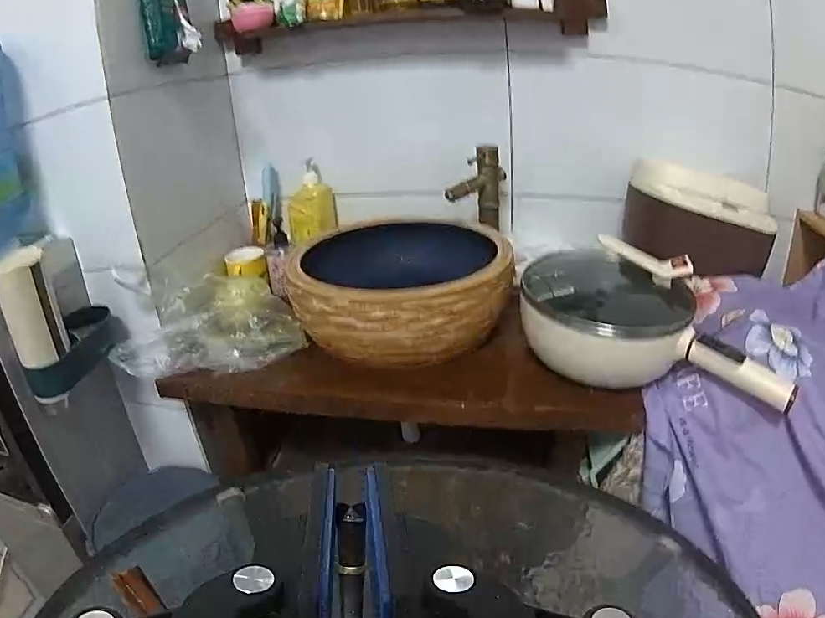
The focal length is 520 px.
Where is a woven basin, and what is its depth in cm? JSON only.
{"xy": [382, 294], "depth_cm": 71.3}
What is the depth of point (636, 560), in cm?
44.5
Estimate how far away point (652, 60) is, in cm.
76.7
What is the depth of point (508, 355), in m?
0.807
